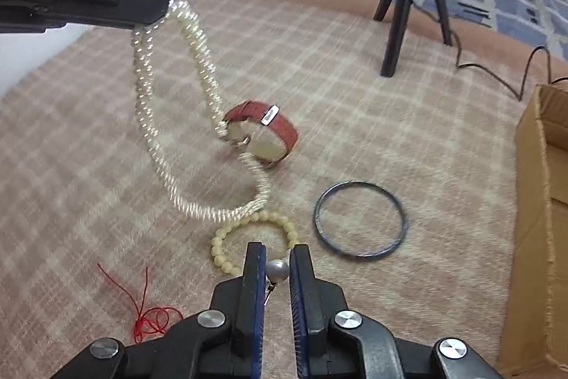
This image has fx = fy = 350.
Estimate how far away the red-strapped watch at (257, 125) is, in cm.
28.1
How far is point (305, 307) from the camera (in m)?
0.084
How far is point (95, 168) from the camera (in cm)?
30.5
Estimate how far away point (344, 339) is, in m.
0.074
